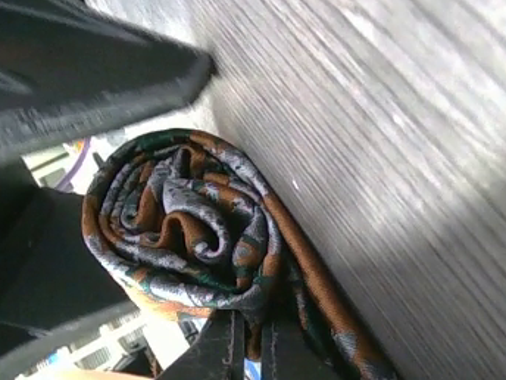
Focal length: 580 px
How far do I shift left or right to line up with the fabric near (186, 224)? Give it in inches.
left 0.6 in
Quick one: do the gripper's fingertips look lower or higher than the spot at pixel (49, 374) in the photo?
higher
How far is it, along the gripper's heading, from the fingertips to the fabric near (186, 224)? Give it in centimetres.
approx. 0.5 cm
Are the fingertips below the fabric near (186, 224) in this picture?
yes
